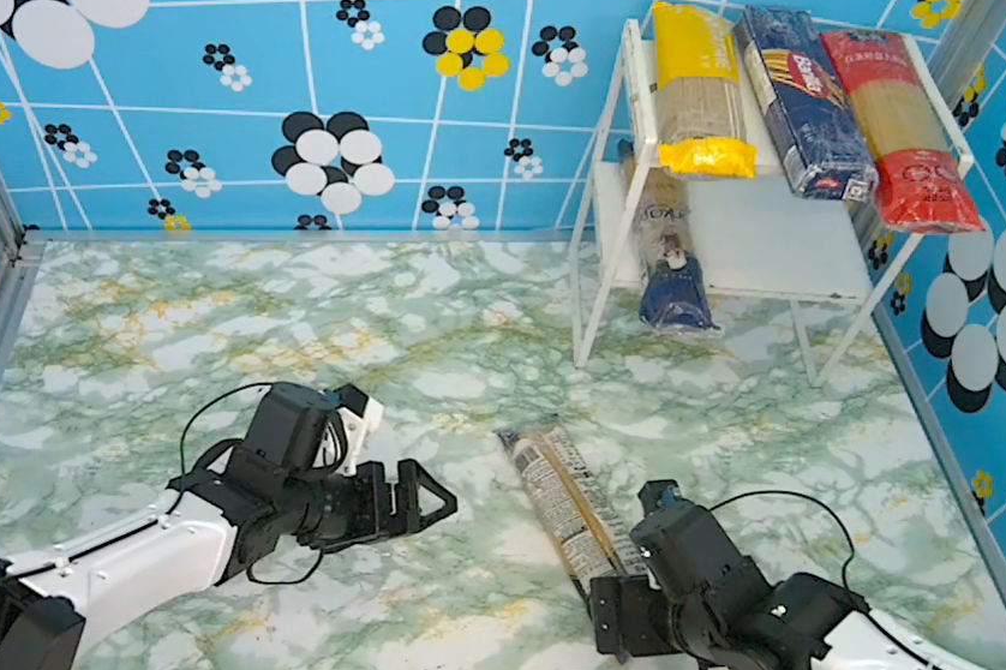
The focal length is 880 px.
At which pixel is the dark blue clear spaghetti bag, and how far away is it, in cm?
(676, 291), 90.0 cm
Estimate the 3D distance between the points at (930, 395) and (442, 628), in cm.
69.5
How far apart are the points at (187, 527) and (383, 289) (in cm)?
61.0
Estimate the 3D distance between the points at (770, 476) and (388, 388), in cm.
44.5
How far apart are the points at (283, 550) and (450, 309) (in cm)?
38.5
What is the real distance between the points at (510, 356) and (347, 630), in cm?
39.3
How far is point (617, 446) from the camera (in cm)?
102.2
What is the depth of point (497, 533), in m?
0.950
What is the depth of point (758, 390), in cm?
106.5
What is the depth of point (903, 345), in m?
1.164
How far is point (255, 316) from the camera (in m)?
1.144
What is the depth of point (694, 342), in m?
1.109
